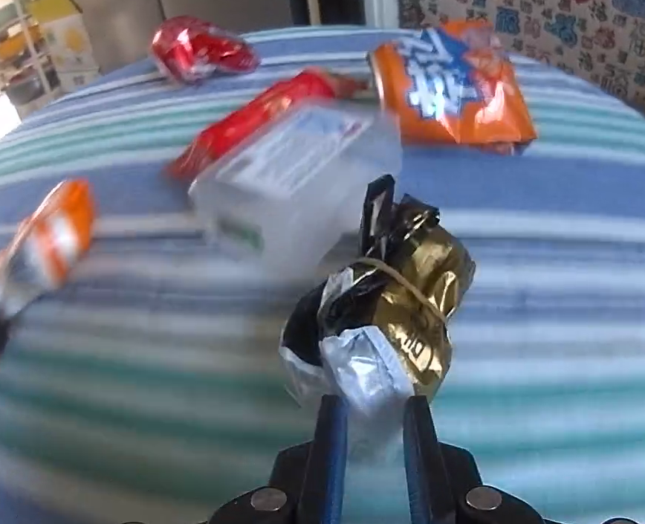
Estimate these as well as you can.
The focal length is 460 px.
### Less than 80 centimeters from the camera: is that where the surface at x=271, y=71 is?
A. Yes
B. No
A

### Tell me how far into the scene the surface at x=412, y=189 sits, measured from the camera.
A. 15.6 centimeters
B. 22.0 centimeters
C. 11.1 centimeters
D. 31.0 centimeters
B

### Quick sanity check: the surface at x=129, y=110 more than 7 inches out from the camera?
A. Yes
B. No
A

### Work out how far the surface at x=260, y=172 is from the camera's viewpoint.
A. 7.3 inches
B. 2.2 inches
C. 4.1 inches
A

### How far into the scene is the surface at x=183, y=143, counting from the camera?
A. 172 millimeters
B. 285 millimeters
B

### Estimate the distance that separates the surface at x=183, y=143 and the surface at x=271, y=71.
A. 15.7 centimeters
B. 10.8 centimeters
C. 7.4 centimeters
B

